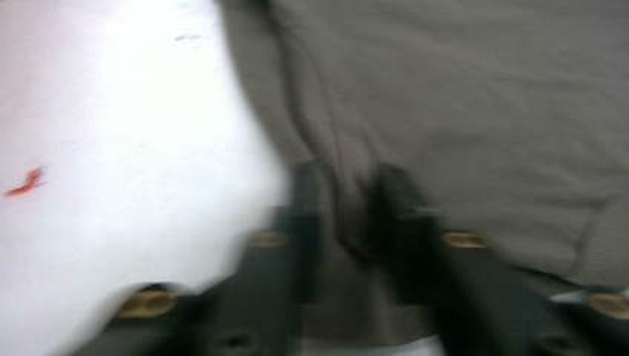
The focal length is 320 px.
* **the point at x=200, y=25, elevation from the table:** 0 mm.
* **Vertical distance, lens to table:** 101 mm.
